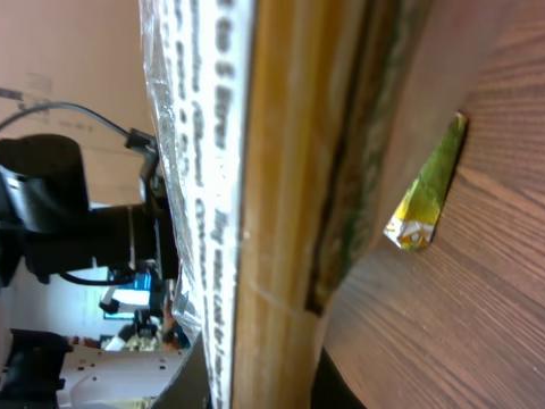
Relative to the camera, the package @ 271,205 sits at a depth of 0.05 m.
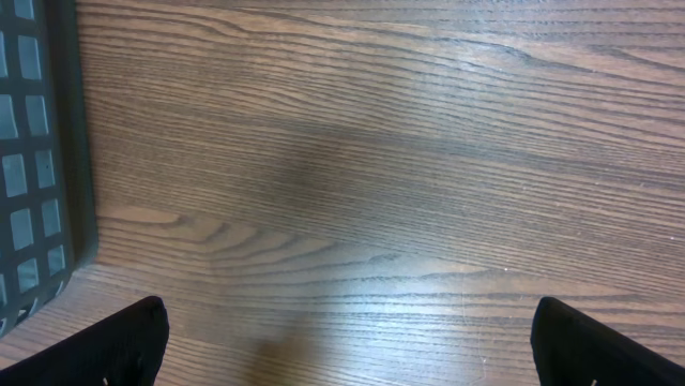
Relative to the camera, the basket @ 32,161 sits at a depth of 0.24 m.
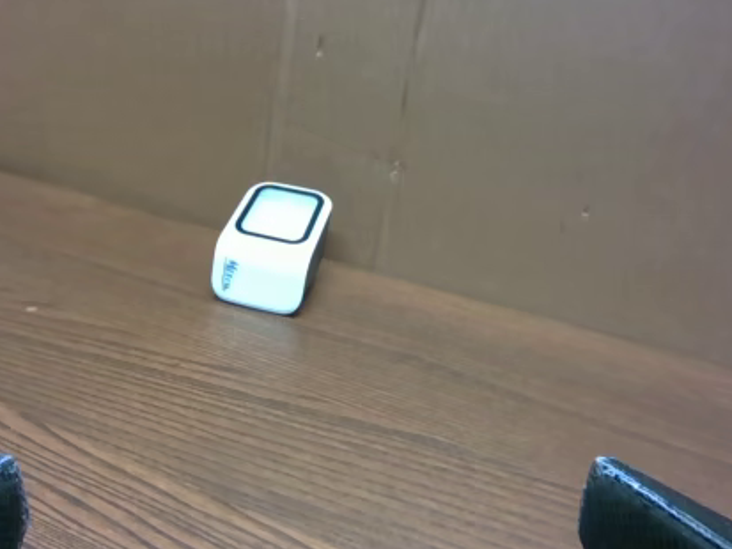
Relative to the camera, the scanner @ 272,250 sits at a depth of 0.52 m.
